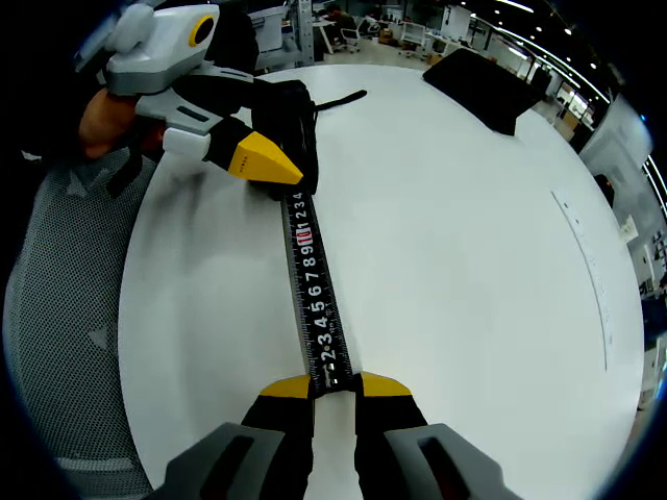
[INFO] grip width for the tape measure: 2 cm
